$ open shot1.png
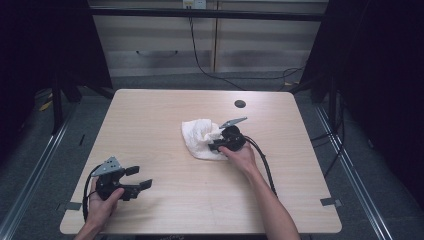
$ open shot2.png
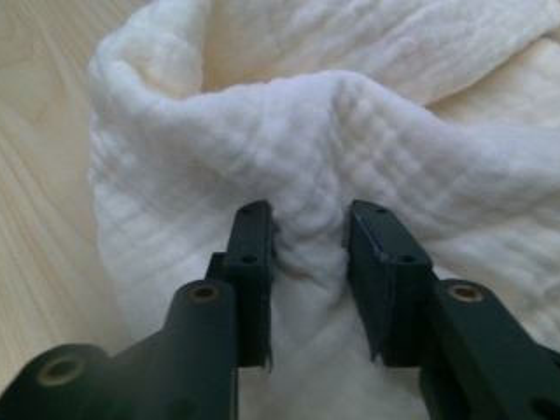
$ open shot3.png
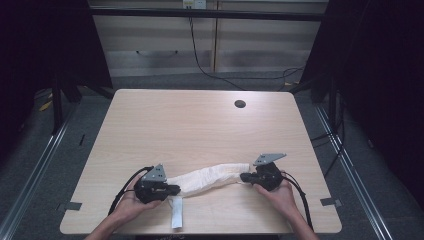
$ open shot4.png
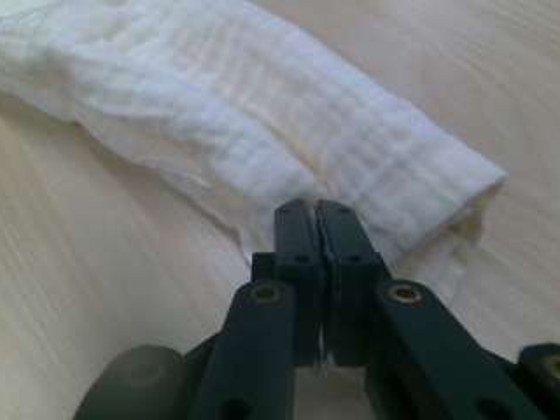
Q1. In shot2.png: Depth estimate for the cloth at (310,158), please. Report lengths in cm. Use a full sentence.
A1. The cloth at (310,158) appears at a camera distance of 10.1 cm.

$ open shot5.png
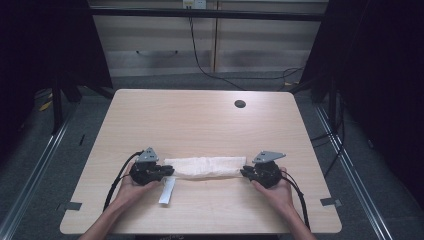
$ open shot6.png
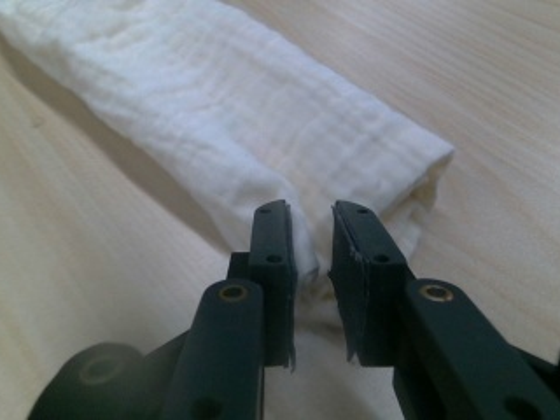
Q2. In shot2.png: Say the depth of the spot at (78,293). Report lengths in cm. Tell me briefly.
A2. The scene depth at the spot at (78,293) is 12.7 cm.

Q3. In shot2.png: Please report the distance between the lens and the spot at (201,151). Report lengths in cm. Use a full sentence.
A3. The image puts the spot at (201,151) at a depth of 10.1 cm.

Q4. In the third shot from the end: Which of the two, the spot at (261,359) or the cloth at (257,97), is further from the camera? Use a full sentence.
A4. Of the two, the spot at (261,359) and the cloth at (257,97), the farther is the cloth at (257,97).

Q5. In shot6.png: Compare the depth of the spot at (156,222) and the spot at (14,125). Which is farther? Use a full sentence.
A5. Checking the spot at (156,222) against the spot at (14,125), the farther from the camera turns out to be the spot at (14,125).

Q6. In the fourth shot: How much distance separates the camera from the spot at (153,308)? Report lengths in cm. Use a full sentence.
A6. The distance from the camera to the spot at (153,308) is 11.5 cm.

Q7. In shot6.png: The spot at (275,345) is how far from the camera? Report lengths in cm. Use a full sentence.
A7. The distance from the camera to the spot at (275,345) is 7.5 cm.

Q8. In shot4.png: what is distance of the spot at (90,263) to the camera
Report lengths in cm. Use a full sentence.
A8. Relative to the camera, the spot at (90,263) sits at a depth of 12.4 cm.

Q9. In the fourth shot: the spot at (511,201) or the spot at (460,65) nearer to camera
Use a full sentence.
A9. Of the spot at (511,201) and the spot at (460,65), the lower depth value goes to the spot at (511,201).

